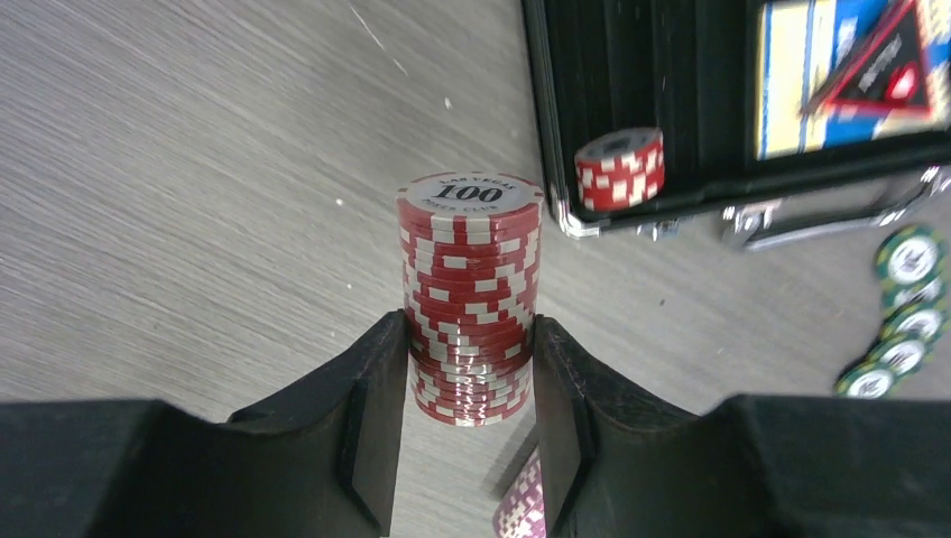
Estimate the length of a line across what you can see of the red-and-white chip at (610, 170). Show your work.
Real span ≈ 3.7 cm
Edges: (577, 175), (663, 164)
Span in the image = √((663 - 577)² + (175 - 164)²) = 87 px
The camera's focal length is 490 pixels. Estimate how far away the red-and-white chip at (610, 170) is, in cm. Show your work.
Depth = focal length · real span / span in the image = 490 · 3.7 / 87 = 20.8 cm
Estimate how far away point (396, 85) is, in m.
0.231
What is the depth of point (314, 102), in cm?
23.0
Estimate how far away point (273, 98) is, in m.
0.228
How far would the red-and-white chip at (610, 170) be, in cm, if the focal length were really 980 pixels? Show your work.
Depth = focal length · real span / span in the image = 980 · 3.7 / 87 = 41.7 cm
